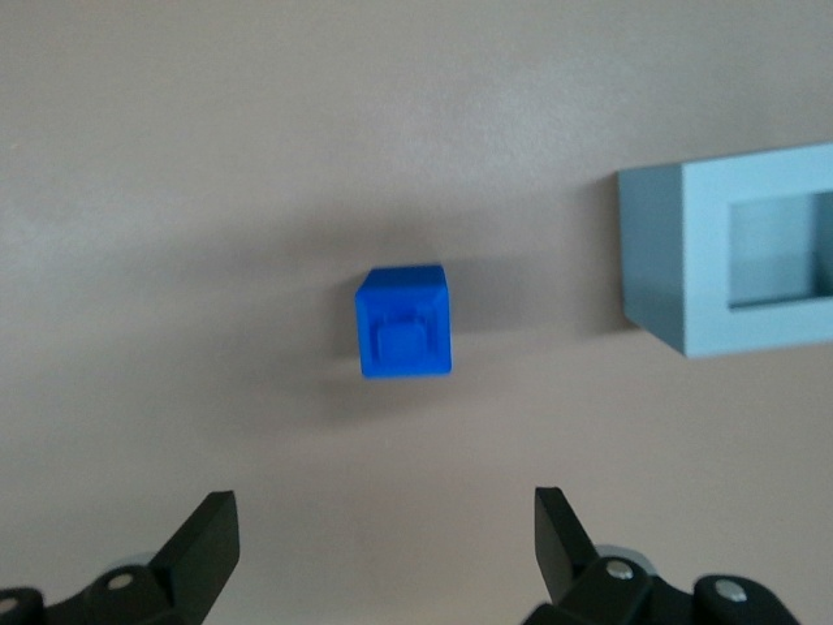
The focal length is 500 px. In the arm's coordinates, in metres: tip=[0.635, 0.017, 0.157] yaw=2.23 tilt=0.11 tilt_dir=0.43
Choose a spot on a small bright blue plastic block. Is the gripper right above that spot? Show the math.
Small bright blue plastic block: pixel (404, 306)
Where the gripper would land: (413, 338)
Offset right in the image ≈ -0.001 m
Offset up in the image ≈ 0.038 m
Image right, in the arm's axes = (cos(yaw), sin(yaw)) = (cos(2.23), sin(2.23)) = (-0.612, 0.790)
Image up, in the arm's axes = (-sin(yaw), cos(yaw)) = (-0.790, -0.612)
Move = offset right · image right + offset up · image up = -0.001 · (-0.612, 0.790) + 0.038 · (-0.790, -0.612) = (-0.029, -0.024) m
Target = tip + move = (0.635, 0.017) + (-0.029, -0.024) = (0.606, -0.007) m
Length of the move = √((-0.029)² + (-0.024)²) = 0.038 m
Lined up (within 0.02 m)? 0.038 ≥ 0.02, so no
